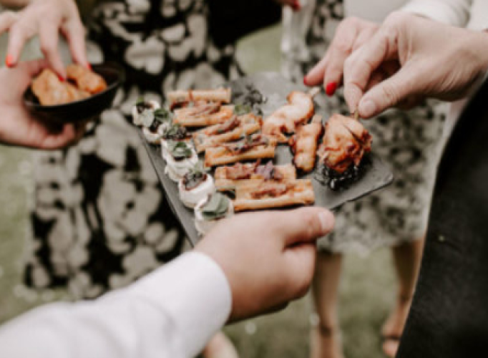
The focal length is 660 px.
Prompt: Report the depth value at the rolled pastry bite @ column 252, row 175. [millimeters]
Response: 757 millimeters

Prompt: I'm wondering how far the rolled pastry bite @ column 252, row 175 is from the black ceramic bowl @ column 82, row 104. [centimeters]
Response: 20 centimeters

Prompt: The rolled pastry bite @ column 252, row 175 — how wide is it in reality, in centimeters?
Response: 2 centimeters

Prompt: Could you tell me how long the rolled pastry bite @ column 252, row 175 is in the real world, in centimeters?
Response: 9 centimeters

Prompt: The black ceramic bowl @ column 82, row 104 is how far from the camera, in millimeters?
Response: 725 millimeters

